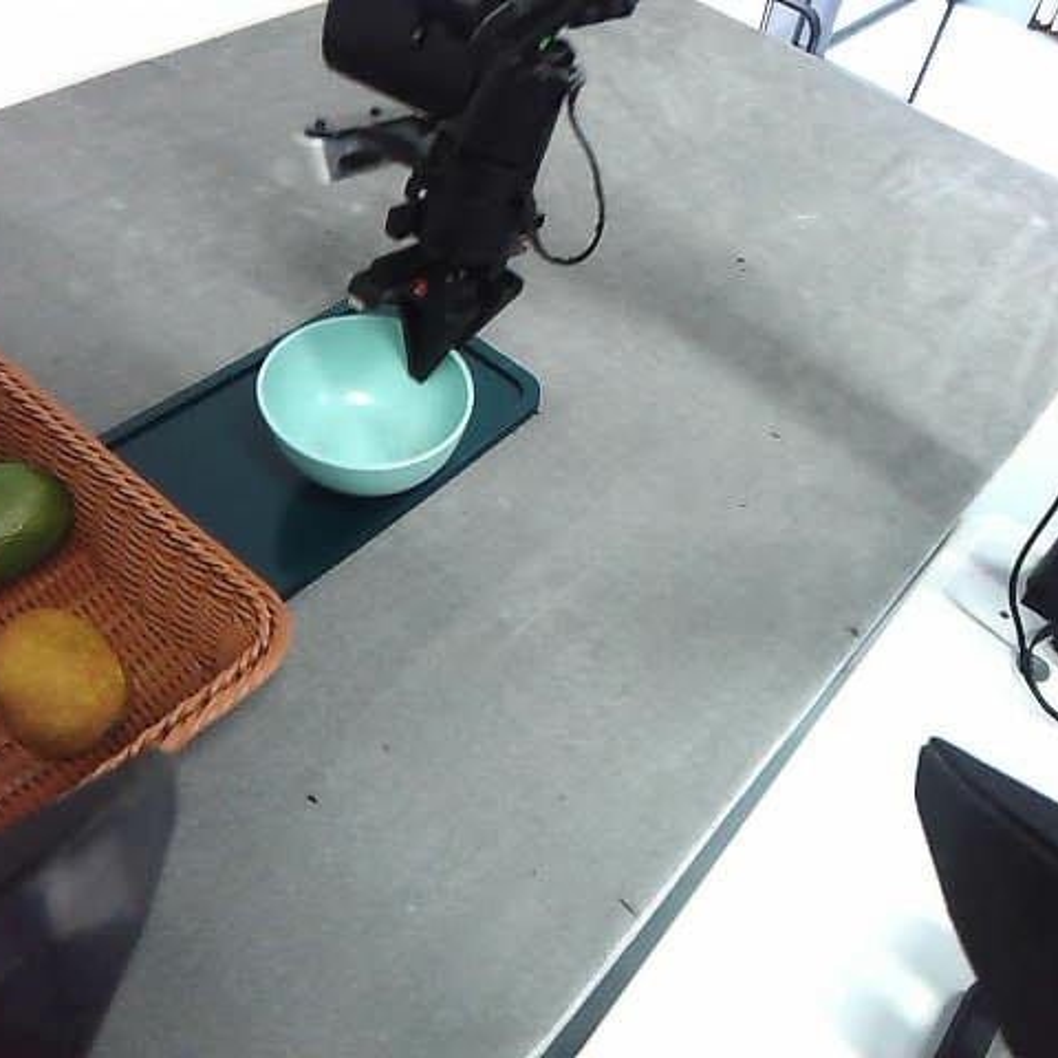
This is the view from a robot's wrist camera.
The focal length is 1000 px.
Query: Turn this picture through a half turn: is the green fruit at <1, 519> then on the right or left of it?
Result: Right
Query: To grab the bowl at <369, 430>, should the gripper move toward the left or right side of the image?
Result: Left
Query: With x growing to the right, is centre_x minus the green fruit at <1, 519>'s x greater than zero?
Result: Yes
